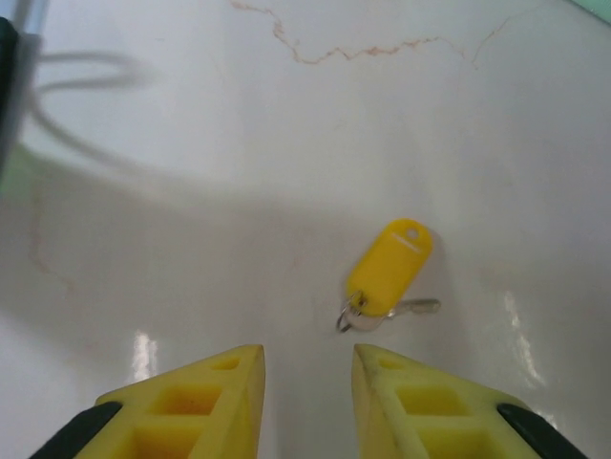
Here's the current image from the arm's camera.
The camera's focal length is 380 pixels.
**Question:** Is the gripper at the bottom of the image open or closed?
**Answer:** It is open.

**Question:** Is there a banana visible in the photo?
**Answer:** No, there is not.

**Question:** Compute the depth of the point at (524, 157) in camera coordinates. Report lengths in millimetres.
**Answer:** 183 millimeters

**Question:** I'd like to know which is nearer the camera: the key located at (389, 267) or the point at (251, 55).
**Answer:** The key located at (389, 267)

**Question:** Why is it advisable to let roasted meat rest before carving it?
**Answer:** Resting allows the juices to redistribute, so the meat stays moister when it is carved.

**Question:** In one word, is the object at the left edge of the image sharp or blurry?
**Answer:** Blurry

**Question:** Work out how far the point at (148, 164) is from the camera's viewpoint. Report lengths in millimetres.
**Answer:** 183 millimeters

